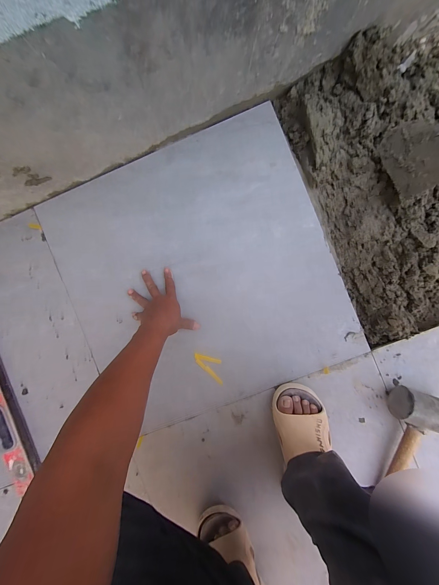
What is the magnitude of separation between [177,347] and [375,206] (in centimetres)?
53.0

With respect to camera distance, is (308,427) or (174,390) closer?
(308,427)

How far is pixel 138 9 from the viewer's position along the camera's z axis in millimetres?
278

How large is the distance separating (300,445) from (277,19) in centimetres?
73.1

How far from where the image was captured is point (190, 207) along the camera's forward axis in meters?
0.517

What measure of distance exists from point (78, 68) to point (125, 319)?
1.407ft

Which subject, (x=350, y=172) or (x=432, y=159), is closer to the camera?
(x=432, y=159)

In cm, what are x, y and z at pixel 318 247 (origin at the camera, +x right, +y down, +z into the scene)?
(21.8, -9.9, 49.6)

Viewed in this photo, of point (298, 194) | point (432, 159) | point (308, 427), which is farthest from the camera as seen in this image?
point (298, 194)

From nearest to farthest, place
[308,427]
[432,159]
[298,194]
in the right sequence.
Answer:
1. [432,159]
2. [308,427]
3. [298,194]

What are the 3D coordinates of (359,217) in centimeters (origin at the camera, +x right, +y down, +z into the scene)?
(30.5, -16.4, 49.1)

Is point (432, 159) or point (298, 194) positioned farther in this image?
point (298, 194)

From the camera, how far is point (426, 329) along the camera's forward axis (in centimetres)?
49.8

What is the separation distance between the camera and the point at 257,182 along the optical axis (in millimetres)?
506

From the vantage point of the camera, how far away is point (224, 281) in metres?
0.515

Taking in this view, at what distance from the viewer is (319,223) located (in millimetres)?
494

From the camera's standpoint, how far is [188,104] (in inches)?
17.28

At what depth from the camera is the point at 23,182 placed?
0.470m

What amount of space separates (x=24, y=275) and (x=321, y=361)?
28.22 inches

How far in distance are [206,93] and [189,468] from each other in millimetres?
795

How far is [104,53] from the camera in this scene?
0.308 m

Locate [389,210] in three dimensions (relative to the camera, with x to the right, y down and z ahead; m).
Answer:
(0.363, -0.174, 0.481)

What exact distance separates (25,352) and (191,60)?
0.680 metres
